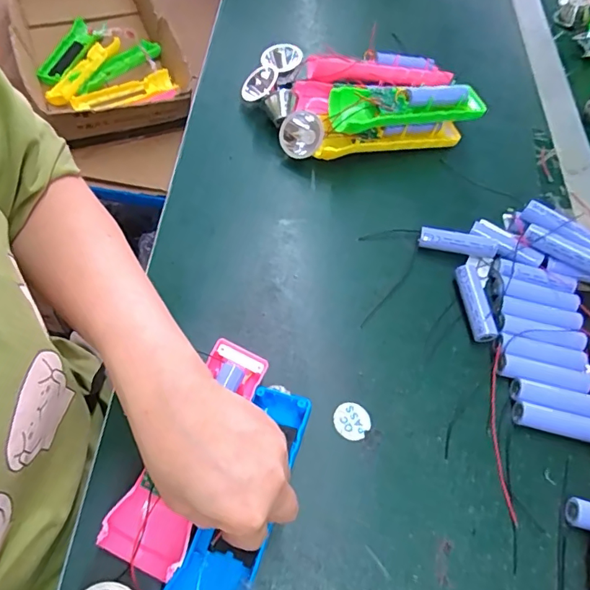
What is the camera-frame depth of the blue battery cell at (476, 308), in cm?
40.1
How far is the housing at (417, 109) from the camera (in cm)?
47.1
